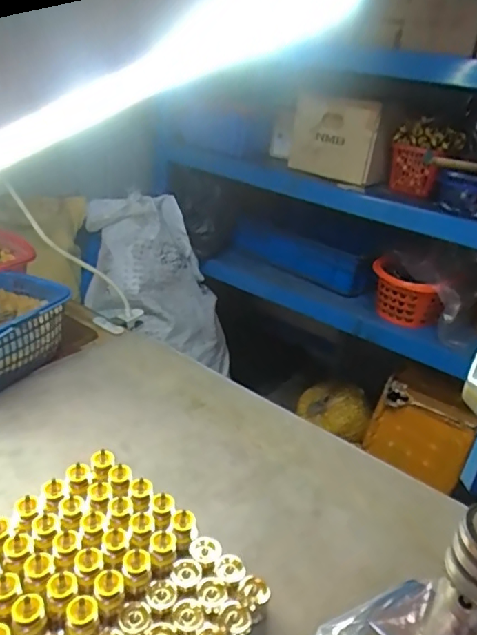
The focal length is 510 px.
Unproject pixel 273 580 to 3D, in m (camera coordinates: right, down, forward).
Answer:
(0.038, 0.282, 0.545)

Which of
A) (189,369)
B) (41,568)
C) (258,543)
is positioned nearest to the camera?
(41,568)

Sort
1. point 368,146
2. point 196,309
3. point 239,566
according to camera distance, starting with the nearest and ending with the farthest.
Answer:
point 239,566 < point 368,146 < point 196,309

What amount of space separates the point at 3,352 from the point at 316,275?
2.920ft

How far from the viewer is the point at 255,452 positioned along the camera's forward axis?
27.52 inches

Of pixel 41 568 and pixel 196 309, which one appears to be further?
pixel 196 309

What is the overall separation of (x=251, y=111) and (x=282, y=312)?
2.385 feet

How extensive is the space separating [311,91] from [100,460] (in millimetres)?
984

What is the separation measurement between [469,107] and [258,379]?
1.159 m

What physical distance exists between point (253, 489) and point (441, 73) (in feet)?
3.429

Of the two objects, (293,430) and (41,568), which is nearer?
(41,568)

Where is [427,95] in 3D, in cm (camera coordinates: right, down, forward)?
(44.8, -52.8, 120.6)

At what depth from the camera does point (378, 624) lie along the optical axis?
34.7cm

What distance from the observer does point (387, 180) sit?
47.47 inches

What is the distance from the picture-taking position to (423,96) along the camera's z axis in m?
1.199

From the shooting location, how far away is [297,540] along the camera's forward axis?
1.927 ft

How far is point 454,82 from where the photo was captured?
4.098ft

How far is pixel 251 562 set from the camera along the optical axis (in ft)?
1.808

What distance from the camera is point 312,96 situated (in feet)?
3.956

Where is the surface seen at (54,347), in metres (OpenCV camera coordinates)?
(-0.296, 0.048, 0.815)

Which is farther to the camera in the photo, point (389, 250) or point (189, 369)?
point (389, 250)

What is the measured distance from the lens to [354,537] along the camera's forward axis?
23.74 inches

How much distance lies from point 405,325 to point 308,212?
0.390 meters
